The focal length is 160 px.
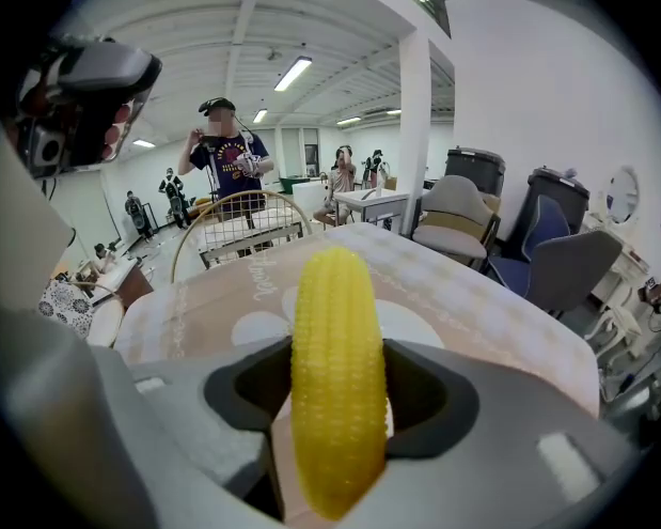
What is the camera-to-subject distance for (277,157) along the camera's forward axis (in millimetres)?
4679

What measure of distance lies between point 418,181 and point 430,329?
5.829 ft

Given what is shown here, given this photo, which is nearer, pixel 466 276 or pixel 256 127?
pixel 466 276

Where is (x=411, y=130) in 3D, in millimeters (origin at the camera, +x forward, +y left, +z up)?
(1176, -790, 1316)

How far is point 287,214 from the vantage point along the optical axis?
3.685 feet

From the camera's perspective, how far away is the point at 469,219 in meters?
0.832

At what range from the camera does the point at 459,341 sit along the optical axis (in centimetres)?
14.8

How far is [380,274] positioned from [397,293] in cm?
4.9

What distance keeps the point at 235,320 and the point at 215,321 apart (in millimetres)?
33

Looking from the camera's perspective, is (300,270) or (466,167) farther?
(466,167)

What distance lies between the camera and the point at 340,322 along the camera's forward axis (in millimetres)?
84

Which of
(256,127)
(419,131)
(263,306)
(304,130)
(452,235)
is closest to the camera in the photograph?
(263,306)

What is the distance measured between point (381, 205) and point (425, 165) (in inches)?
28.60

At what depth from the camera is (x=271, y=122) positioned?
3.888m

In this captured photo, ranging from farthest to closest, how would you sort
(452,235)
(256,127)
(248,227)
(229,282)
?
(256,127), (248,227), (452,235), (229,282)

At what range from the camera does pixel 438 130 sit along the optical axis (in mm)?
2957

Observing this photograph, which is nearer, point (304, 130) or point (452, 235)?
point (452, 235)

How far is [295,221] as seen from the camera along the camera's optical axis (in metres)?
1.068

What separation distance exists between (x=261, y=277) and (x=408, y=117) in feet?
6.306

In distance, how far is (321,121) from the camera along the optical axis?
4.294 m

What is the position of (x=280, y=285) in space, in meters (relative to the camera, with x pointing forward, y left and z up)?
(0.250, 0.080, -0.034)

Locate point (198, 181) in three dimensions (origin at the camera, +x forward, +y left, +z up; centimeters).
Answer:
(384.3, 416.5, 254.8)

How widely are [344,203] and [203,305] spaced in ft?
5.063
